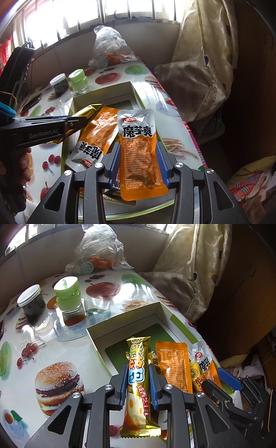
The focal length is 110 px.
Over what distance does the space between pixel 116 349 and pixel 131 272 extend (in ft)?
1.01

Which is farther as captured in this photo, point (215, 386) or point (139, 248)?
point (139, 248)

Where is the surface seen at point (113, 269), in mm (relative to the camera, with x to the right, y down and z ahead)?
(-93, -251, 334)

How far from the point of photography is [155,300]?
0.854 feet

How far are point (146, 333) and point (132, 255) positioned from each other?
1.570 feet

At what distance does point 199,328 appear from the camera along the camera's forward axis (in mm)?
774

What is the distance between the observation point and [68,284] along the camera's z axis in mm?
149

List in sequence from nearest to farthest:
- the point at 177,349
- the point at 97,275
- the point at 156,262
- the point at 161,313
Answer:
1. the point at 177,349
2. the point at 161,313
3. the point at 97,275
4. the point at 156,262

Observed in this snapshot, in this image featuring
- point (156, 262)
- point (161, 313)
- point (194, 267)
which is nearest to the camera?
point (161, 313)

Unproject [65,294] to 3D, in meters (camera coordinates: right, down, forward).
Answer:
(-0.132, -0.077, 0.152)

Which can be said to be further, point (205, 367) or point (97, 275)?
point (97, 275)

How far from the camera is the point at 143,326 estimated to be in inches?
7.90

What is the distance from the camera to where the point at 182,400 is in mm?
60

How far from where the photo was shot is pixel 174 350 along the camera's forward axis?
5.85 inches

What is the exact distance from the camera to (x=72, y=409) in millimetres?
47

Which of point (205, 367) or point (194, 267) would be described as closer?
point (205, 367)

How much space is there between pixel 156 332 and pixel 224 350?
2.766 ft

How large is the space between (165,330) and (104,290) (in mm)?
186

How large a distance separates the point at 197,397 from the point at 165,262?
25.26 inches

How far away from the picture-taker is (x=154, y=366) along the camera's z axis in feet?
0.36

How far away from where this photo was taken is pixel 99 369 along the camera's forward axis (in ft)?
0.47

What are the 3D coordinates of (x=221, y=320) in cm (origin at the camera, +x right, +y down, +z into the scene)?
(66.5, -13.1, 64.6)

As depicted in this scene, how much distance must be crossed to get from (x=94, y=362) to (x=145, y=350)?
0.08 meters
